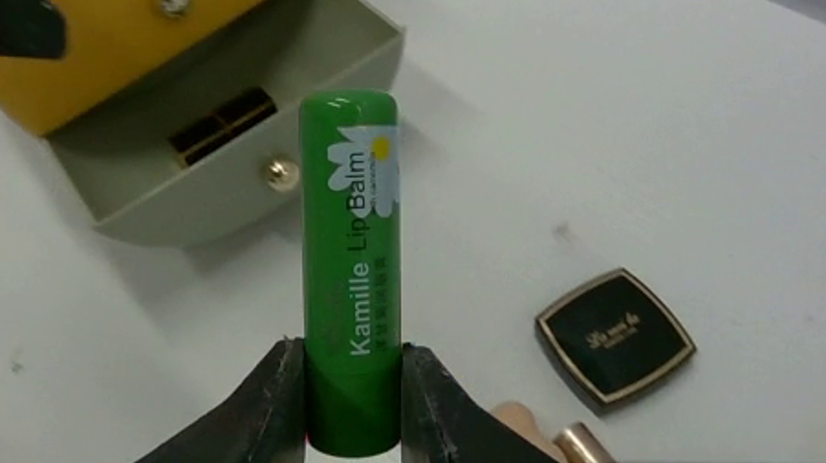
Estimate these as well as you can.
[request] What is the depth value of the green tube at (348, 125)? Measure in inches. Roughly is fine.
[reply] 5
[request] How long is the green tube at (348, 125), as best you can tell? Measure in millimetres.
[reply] 67
